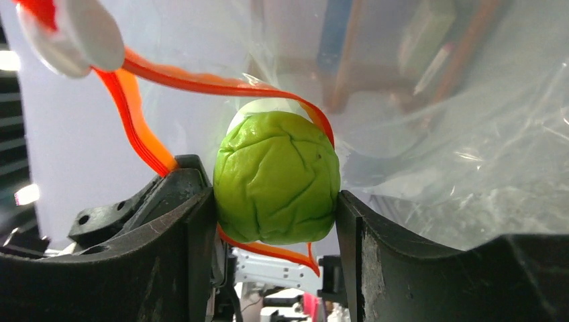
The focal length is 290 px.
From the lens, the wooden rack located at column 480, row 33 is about 347 mm away.
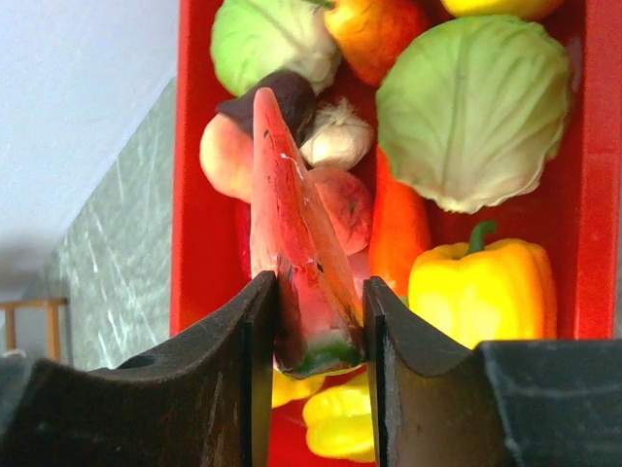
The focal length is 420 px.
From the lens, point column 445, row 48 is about 190 mm away.
